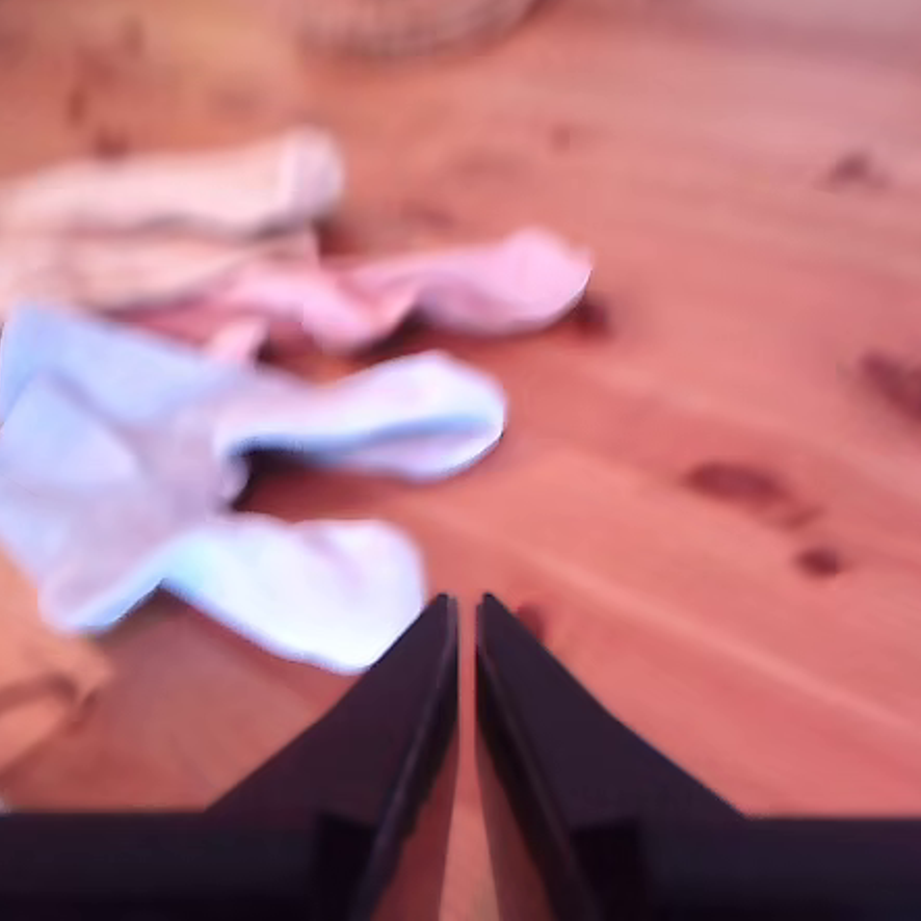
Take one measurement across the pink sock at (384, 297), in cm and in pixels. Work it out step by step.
True span ≈ 21.9 cm
Edges: (143, 328), (589, 272)
Span in the image = √((589 − 143)² + (328 − 272)²) = 450 px
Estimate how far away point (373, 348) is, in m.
0.438
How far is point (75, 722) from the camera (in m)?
0.348
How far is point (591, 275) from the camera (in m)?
0.437
